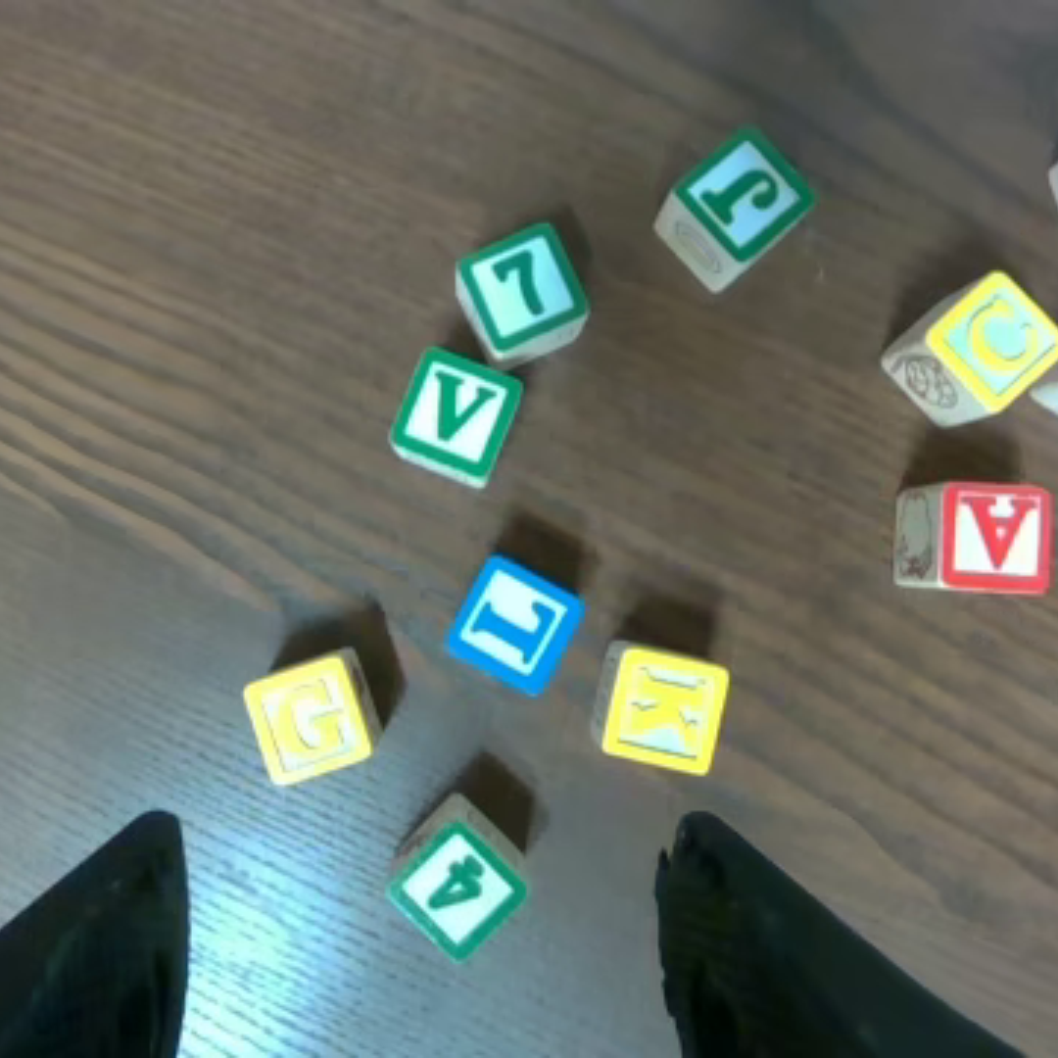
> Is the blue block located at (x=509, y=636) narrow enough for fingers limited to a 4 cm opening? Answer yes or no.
Yes
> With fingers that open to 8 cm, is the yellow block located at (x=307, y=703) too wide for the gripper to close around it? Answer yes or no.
No
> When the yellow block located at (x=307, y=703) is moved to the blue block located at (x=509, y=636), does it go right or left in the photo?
Right
